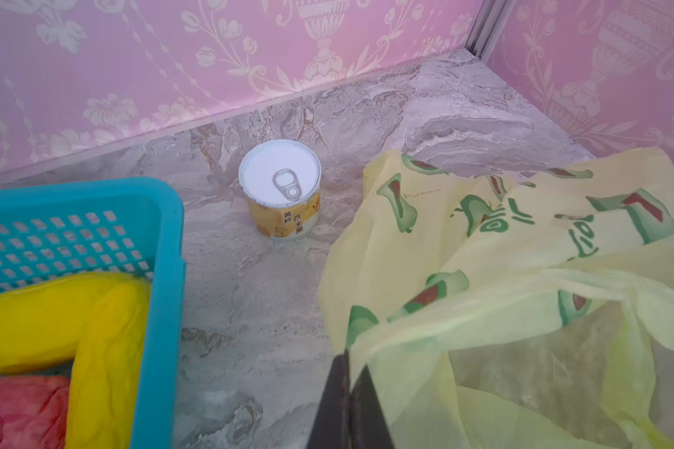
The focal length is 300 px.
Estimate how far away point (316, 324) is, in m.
0.263
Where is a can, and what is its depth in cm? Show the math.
Position in the image: (279, 174)
Edges: (241, 187), (319, 190)
Span in the image = sqrt((319 - 241)**2 + (190 - 187)**2) = 78 px
Physical span ~ 6.9 cm
Distance from the camera = focal length * physical span / span in the image = 300 * 6.9 / 78 = 26.5 cm
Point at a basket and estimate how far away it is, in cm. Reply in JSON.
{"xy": [17, 237], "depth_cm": 20.7}
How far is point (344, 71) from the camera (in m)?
0.474
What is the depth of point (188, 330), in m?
0.252
